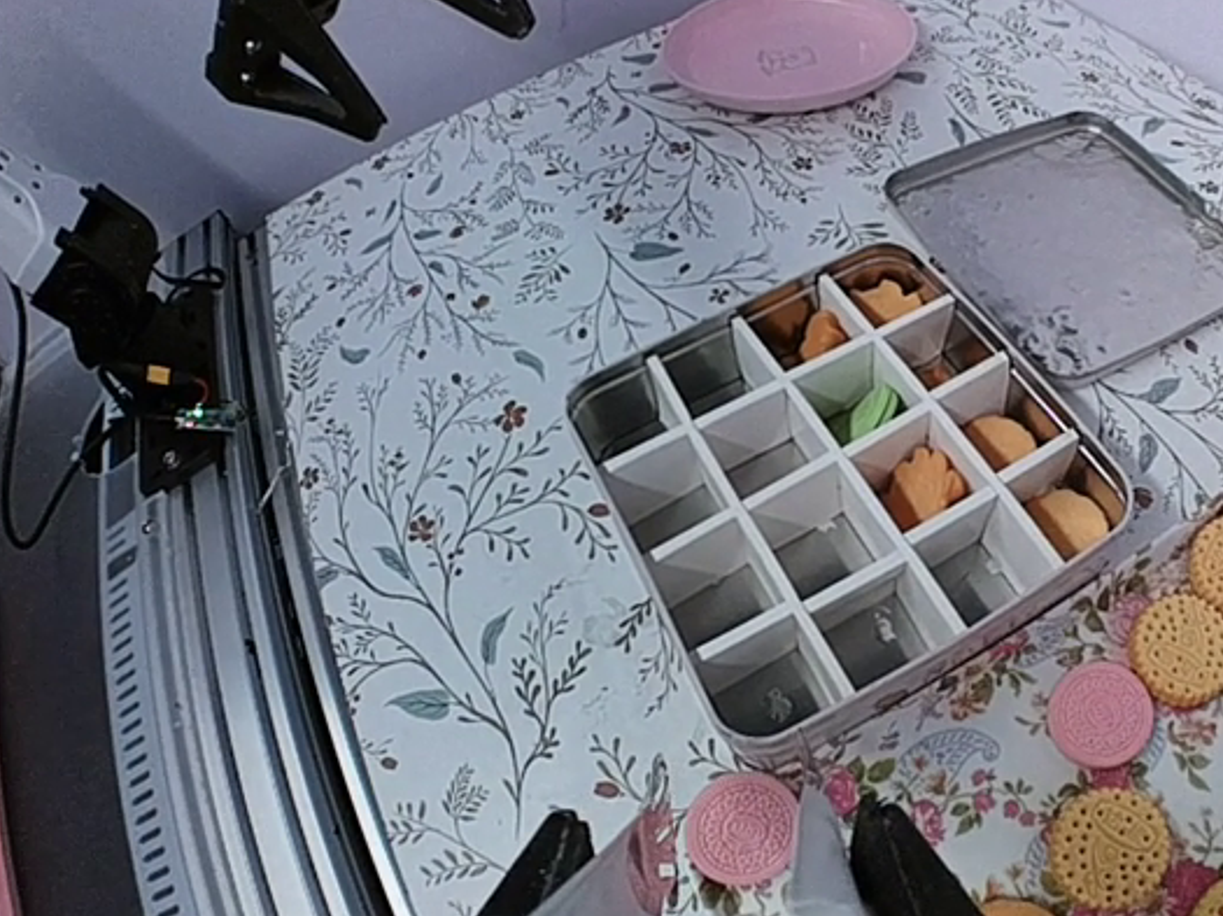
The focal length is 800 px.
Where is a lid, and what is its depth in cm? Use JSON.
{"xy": [1096, 259], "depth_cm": 40.7}
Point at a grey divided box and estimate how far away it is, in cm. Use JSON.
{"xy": [807, 609], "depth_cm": 27.9}
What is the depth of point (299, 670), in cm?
35.6
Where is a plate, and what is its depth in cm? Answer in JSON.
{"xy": [781, 45], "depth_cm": 58.4}
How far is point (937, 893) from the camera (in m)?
0.07
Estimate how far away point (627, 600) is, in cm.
34.7
